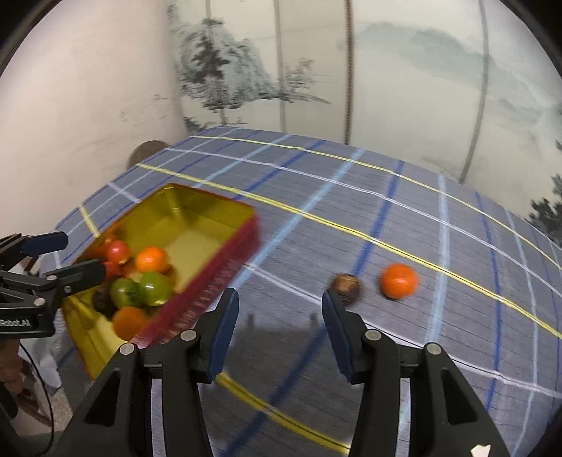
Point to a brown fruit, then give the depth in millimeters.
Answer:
(347, 284), 186 millimeters

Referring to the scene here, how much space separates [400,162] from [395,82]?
1.286 ft

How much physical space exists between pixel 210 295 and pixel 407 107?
31.94 inches

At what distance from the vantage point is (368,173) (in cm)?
37.8

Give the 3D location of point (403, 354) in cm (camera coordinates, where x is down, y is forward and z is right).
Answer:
(4.4, 6.4, 4.8)

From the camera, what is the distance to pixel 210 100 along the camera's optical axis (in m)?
1.25

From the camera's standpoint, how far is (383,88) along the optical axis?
560mm

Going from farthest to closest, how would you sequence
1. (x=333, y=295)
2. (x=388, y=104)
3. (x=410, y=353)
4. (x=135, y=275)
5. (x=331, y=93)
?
(x=331, y=93) > (x=388, y=104) > (x=135, y=275) > (x=333, y=295) > (x=410, y=353)

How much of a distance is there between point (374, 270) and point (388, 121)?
68.8 cm

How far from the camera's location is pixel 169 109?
1.41 m

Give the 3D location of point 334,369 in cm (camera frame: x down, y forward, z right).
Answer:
(10.8, 15.0, 4.5)

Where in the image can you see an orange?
(399, 280)

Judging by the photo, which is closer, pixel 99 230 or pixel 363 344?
pixel 363 344

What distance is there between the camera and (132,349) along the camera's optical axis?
0.06m

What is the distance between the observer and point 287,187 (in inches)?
13.70

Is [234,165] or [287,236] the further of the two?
[234,165]

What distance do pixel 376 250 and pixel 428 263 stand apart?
73mm

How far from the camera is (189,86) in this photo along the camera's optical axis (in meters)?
1.24

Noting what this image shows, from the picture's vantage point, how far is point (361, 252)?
0.24 metres
